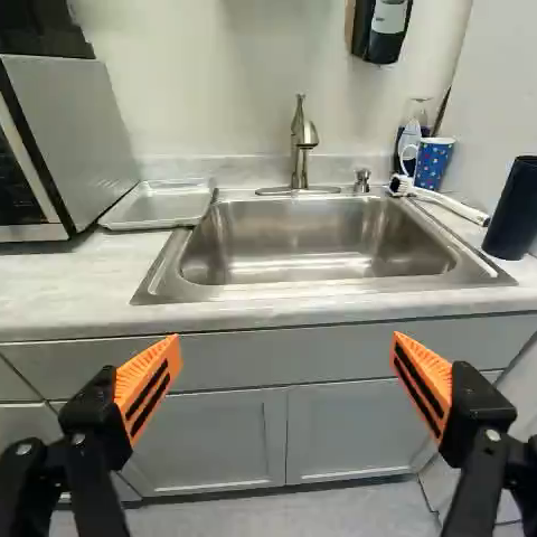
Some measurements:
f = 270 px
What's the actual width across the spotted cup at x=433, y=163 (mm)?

81

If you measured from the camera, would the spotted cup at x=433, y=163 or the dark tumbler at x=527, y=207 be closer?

dark tumbler

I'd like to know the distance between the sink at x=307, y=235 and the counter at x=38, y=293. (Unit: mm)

632

